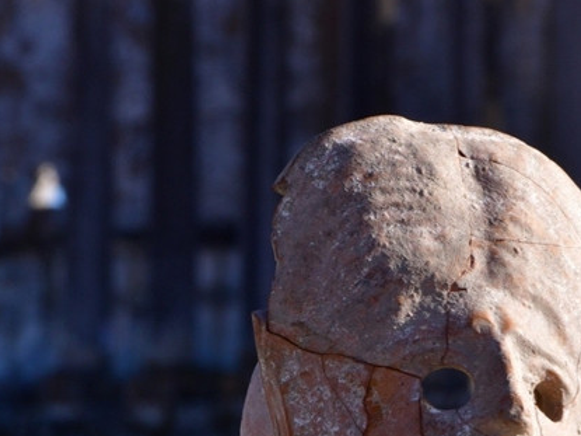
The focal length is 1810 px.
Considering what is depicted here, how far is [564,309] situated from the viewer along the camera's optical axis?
4448 millimetres

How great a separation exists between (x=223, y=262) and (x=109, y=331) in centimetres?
255

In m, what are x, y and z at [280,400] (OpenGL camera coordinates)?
(-0.02, -0.45, -4.44)

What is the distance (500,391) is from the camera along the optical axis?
13.9 ft

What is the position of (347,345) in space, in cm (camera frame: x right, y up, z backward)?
(14, -30, -431)

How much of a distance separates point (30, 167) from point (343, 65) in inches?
285

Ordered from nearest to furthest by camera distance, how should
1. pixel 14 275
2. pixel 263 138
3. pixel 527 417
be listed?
pixel 527 417 → pixel 263 138 → pixel 14 275

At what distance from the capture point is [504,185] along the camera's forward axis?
4469mm

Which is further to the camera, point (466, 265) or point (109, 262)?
point (109, 262)

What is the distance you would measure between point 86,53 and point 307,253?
1783cm

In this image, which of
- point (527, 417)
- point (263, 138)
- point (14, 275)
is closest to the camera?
point (527, 417)

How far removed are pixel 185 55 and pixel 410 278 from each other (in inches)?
705

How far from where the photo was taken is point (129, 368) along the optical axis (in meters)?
22.2

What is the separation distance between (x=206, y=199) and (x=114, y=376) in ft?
12.1

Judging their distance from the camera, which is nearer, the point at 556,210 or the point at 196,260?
the point at 556,210

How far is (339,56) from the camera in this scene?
21.4 m

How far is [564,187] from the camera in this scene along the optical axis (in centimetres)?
464

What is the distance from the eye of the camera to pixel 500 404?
4.24 metres

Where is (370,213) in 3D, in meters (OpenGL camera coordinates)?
(0.19, 0.01, -4.32)

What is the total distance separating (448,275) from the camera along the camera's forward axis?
4312mm

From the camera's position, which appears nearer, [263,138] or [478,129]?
[478,129]

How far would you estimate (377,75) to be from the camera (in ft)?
68.5

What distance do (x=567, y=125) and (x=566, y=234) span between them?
1487cm
